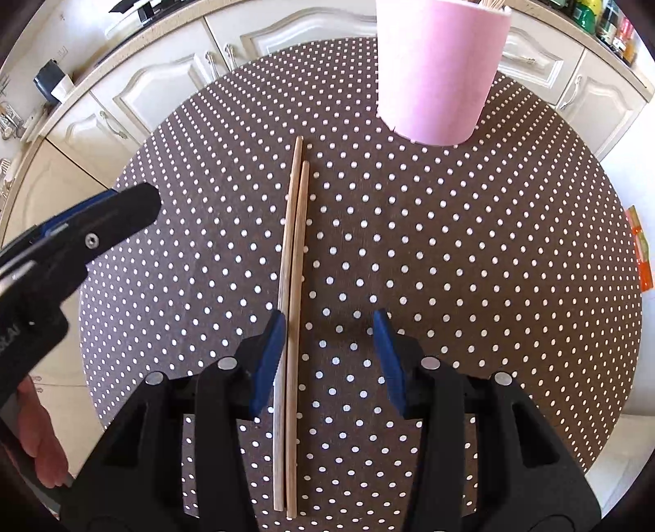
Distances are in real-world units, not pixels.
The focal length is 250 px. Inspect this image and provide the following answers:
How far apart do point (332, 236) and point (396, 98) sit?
0.355 ft

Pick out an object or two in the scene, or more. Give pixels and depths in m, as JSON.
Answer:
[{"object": "tablecloth", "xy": [450, 245], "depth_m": 0.135}]

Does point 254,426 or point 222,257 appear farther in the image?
point 222,257

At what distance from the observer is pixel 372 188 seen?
15.3 cm

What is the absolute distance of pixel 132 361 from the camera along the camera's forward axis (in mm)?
136

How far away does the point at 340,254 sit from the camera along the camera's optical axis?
5.59 inches

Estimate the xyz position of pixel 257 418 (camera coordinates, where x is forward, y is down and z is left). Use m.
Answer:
(0.118, 0.095, 0.041)

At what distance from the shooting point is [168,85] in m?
0.415

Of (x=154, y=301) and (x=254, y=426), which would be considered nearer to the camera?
(x=254, y=426)

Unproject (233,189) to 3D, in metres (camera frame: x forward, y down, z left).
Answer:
(0.167, -0.045, 0.068)

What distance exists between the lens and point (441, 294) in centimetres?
12.7

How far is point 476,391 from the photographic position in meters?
0.067

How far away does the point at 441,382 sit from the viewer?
2.62 inches

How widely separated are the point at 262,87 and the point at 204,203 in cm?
13.6

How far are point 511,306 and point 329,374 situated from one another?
0.113 m

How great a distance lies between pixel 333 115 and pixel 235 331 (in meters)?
0.170

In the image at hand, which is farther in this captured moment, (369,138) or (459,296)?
(369,138)

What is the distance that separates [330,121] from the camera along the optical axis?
0.176 meters
